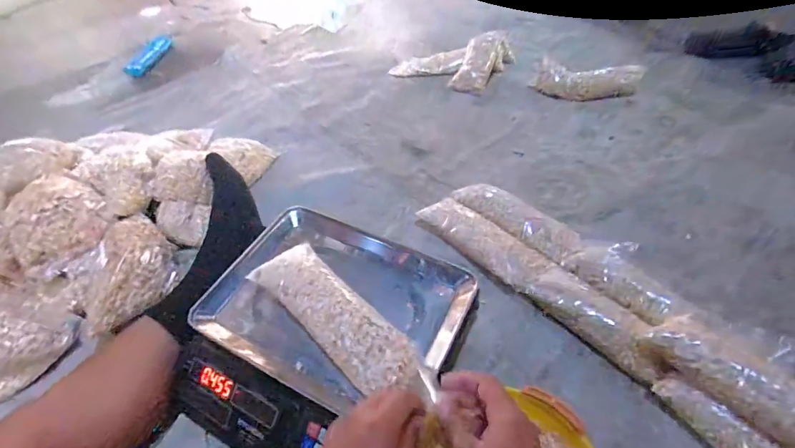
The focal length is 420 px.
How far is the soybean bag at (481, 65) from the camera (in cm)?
107.7
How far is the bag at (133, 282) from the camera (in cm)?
66.1
